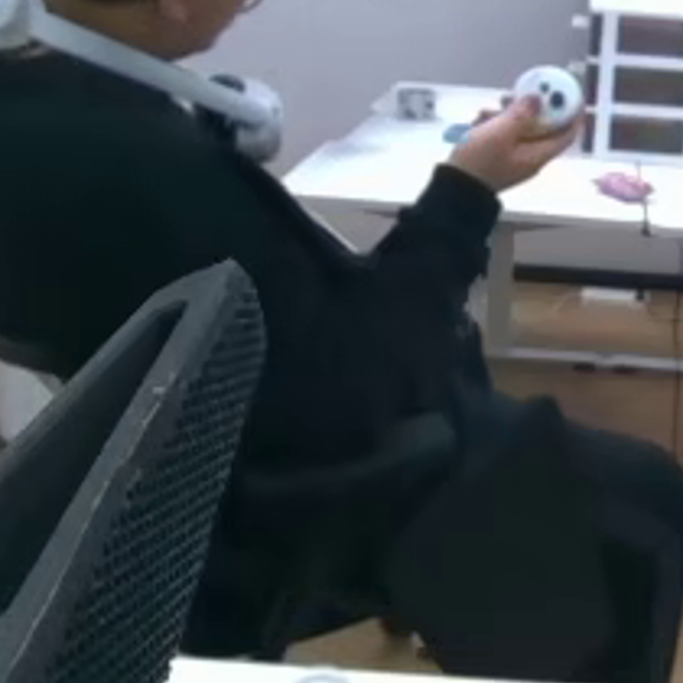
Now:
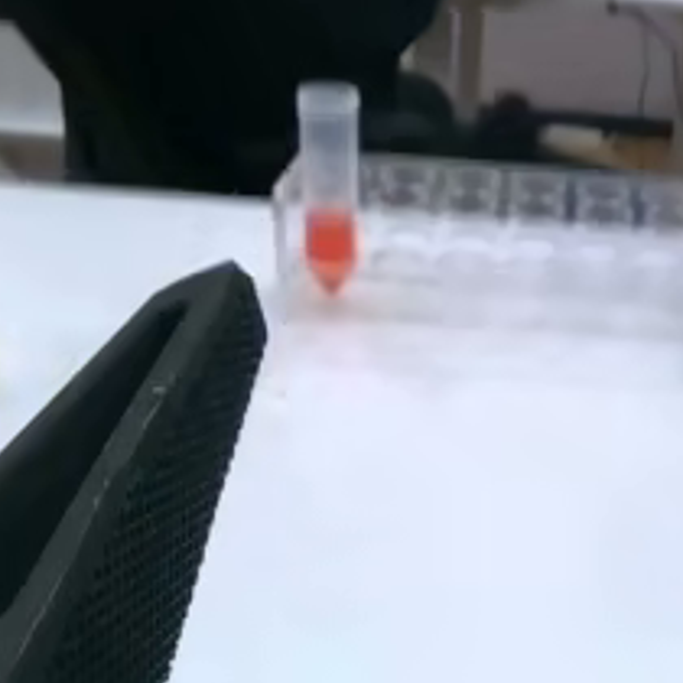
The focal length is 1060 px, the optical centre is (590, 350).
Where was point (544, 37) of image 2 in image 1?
hidden
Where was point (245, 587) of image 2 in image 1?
out of view
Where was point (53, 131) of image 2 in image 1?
hidden
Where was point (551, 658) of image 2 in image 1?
out of view
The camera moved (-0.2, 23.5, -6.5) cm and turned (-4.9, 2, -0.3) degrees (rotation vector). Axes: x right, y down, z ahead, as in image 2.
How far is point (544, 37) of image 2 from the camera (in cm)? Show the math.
In image 1: hidden, so can't triangulate
Estimated depth ≈ 345.2 cm
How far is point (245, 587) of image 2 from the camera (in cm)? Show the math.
In image 1: out of view, so can't triangulate
Estimated depth ≈ 38.9 cm
